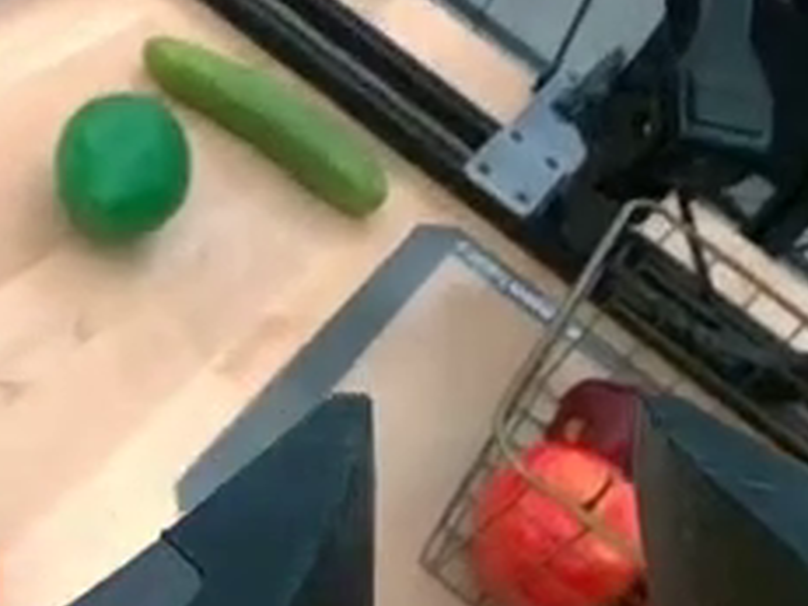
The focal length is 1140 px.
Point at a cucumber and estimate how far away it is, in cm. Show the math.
Position in the image: (313, 145)
Edges: (153, 40), (386, 195)
Size in pixels = √((386 − 153)² + (195 − 40)²) = 280 px
Real size ≈ 16.4 cm
Depth = focal length × real size / size in pixels = 1140 × 16.4 / 280 = 66.8 cm
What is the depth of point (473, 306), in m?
0.67
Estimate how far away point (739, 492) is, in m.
0.08
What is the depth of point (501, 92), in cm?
83.0
